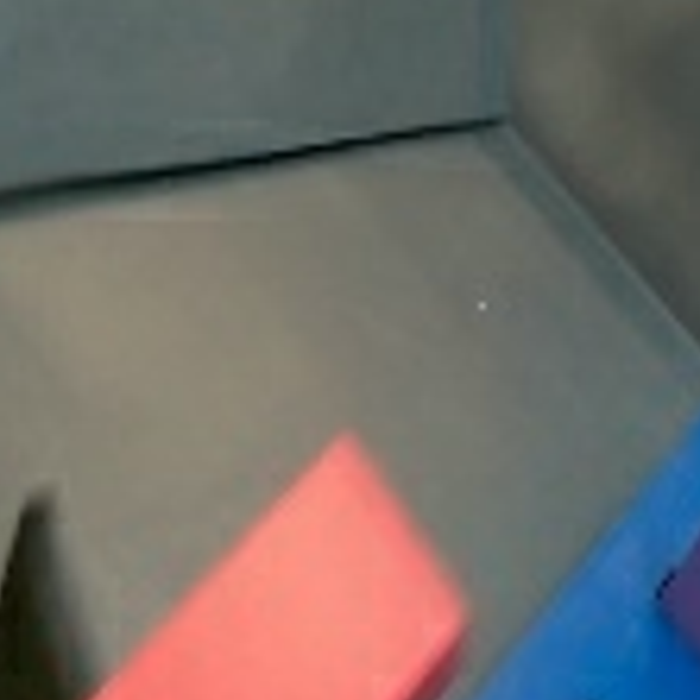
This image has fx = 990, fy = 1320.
Query: what is distance of the spot at (362,677) to the camera
Give it in cm.
Result: Around 19.1 cm
Query: what is distance of the spot at (22,186) to the camera
Give it in cm.
Result: Around 39.1 cm
Query: what is distance of the spot at (230,249) to the camera
Give it in cm.
Result: Around 42.9 cm
Query: what is distance of the spot at (198,217) to the camera
Give it in cm.
Result: Around 43.2 cm
Query: what is distance of the spot at (577,413) to the camera
Give it in cm.
Result: Around 46.4 cm
